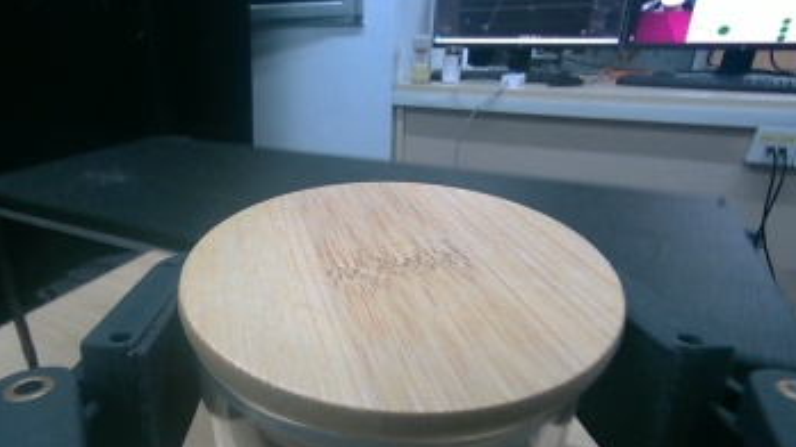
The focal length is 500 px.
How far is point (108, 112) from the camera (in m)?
1.537
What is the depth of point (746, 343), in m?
0.182
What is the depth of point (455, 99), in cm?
151.5
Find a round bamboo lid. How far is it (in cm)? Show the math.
Position in the image: (402, 311)
Opposite edges: (181, 311), (623, 311)
Apparent span = 623 - 181 = 442 px
True span ≈ 5.9 cm
Depth = focal length · true span / apparent span = 500 · 5.9 / 442 = 6.7 cm
